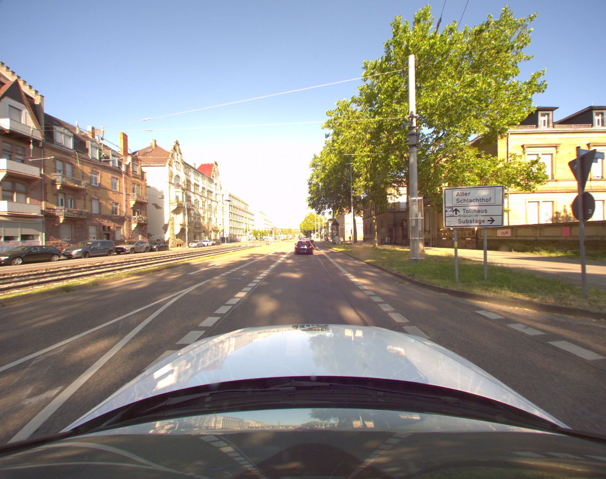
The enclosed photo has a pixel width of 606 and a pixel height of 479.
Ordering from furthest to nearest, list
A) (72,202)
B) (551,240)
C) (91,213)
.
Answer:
(91,213)
(72,202)
(551,240)

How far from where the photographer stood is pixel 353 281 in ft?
27.5

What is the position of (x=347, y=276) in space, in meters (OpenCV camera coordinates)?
(1.63, 1.56, 9.26)

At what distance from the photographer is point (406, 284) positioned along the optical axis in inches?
311

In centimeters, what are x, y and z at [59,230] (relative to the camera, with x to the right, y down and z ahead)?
(-2667, -80, 2439)

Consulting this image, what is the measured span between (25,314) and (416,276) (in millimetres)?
10466

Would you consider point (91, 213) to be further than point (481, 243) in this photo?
Yes

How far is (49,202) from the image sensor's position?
76.7ft

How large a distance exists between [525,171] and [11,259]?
34.7 metres

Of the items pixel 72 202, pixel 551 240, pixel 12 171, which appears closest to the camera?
pixel 551 240

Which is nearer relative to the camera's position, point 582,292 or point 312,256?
point 582,292

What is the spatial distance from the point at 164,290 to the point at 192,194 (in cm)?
5306

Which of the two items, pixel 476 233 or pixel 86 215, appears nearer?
pixel 476 233

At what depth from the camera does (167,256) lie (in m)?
23.0

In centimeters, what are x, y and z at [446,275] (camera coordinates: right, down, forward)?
(475, 126, 774)

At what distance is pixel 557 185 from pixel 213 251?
35862mm

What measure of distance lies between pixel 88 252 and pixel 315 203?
28.0 meters

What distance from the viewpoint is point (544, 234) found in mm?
13521

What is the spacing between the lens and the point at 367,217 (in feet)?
160

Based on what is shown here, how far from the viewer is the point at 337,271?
10651 millimetres

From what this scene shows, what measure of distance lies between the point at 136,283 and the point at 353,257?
45.5 feet

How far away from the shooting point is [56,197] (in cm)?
2406

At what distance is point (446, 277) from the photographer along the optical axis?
727cm
